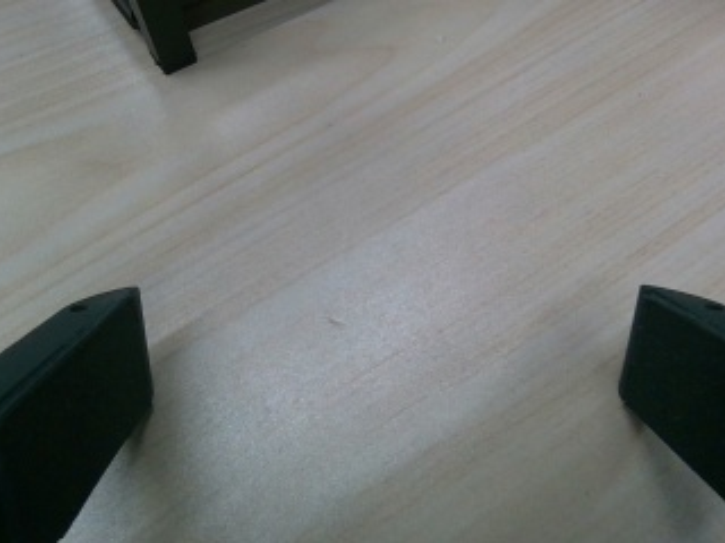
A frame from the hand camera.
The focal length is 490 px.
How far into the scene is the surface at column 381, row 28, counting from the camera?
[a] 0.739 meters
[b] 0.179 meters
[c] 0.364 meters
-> [b]
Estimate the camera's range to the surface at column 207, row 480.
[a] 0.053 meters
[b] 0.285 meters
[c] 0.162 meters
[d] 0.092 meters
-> [d]
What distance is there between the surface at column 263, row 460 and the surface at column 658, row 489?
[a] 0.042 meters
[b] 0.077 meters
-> [b]
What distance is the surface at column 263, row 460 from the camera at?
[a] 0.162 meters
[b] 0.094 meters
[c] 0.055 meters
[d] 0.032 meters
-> [b]
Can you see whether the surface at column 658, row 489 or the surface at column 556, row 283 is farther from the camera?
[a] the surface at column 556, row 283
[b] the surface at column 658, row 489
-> [a]
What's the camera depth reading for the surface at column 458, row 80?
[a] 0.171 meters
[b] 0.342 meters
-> [a]
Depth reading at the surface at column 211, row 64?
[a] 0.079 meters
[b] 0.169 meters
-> [b]
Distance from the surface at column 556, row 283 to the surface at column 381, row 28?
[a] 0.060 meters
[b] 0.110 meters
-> [b]
